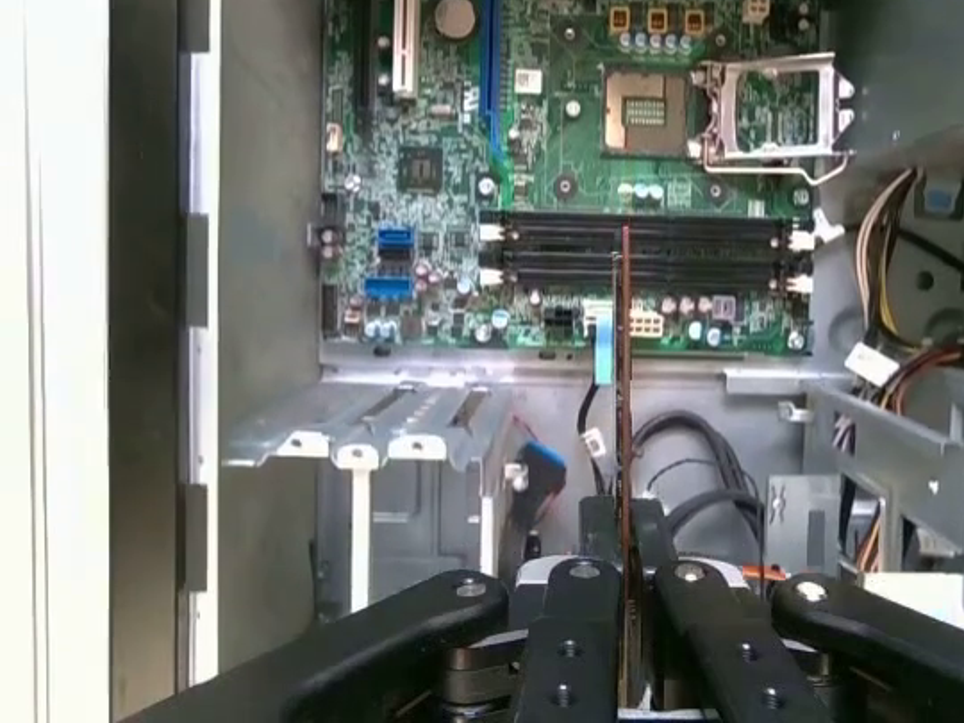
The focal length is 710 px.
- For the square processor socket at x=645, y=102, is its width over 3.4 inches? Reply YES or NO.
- NO.
